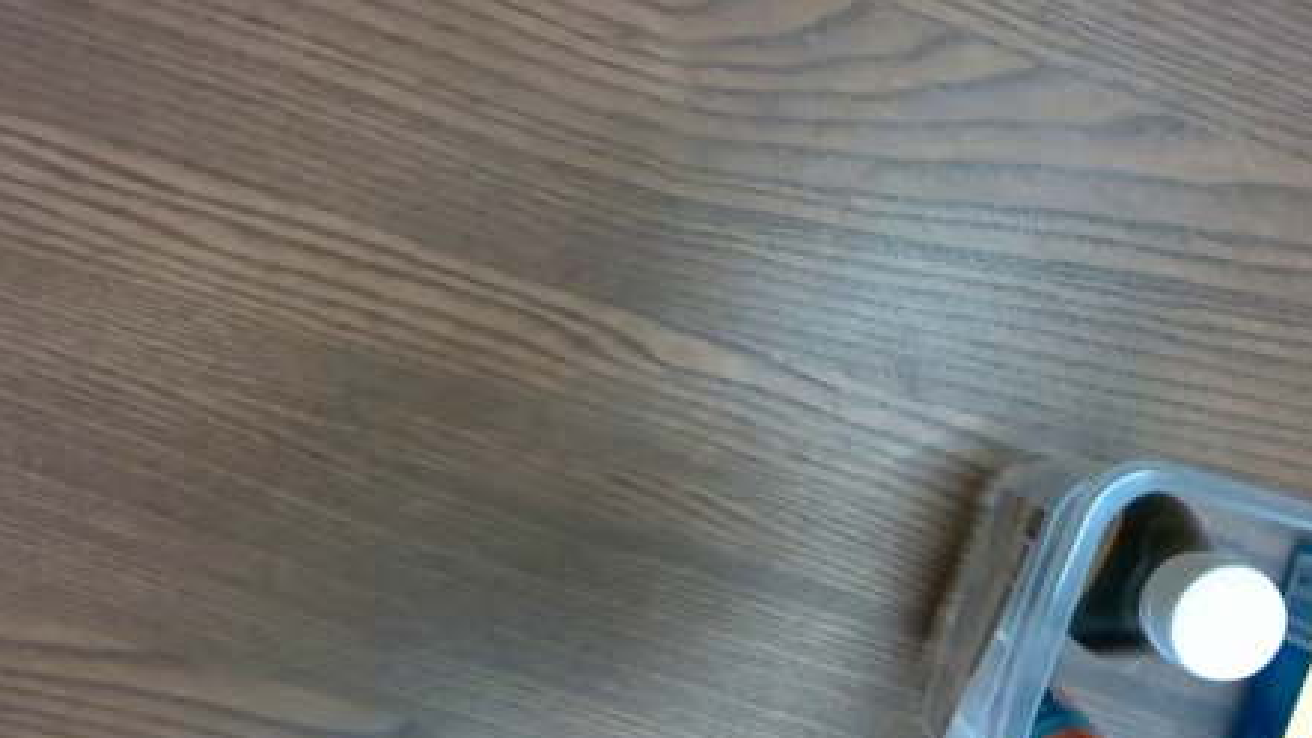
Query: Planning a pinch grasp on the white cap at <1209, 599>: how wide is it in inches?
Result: 1.3
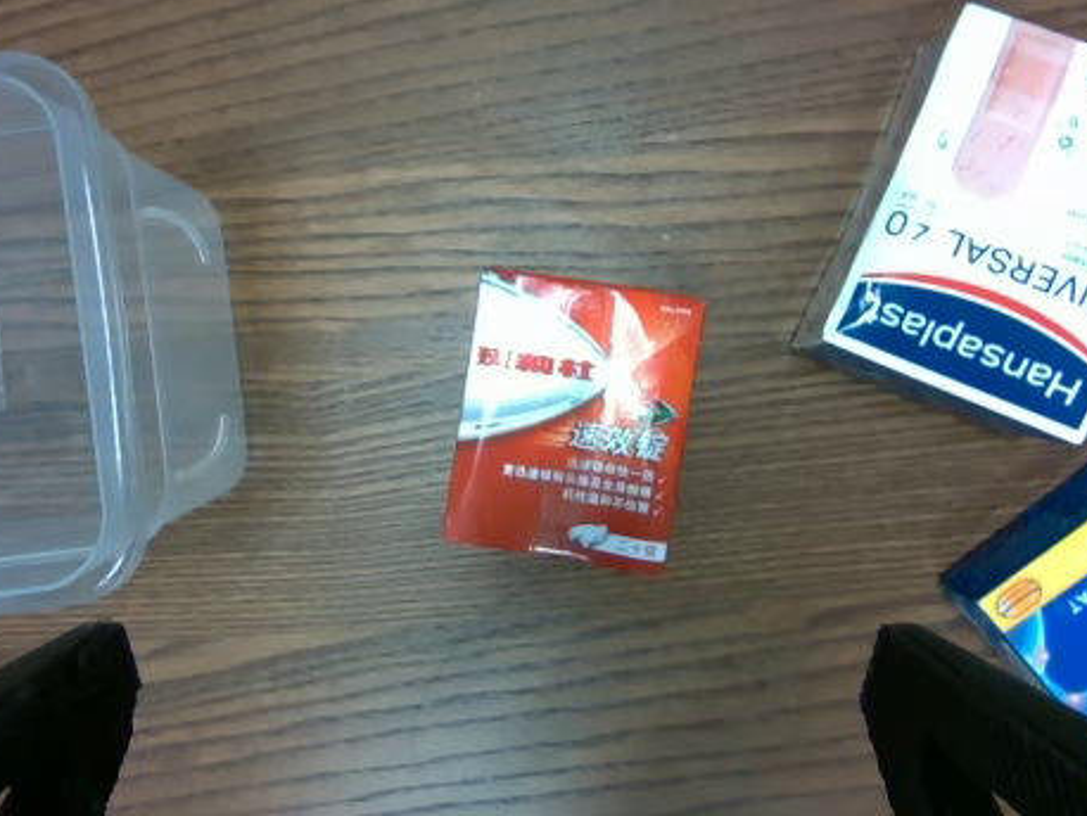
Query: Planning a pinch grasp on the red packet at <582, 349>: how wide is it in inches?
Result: 2.7
